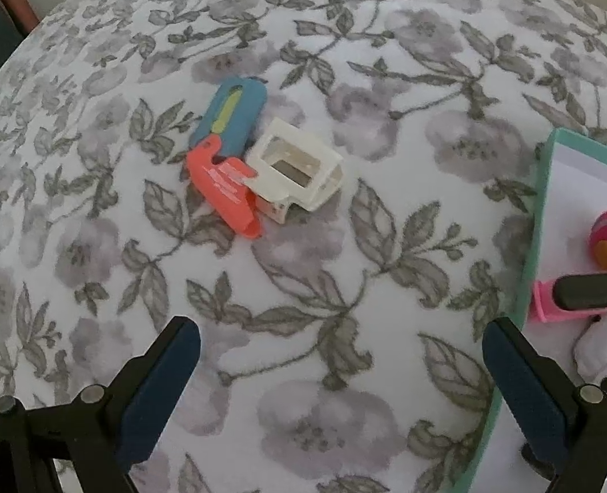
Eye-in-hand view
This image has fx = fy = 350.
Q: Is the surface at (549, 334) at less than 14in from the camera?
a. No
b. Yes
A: b
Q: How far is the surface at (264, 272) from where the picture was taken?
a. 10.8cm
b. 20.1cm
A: b
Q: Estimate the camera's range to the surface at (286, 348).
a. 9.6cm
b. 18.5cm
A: b
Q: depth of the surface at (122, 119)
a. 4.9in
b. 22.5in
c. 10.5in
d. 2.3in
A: c
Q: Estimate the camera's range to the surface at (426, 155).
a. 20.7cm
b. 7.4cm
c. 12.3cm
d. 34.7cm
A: a
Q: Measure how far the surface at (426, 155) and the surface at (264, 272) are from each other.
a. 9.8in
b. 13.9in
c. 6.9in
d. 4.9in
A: d
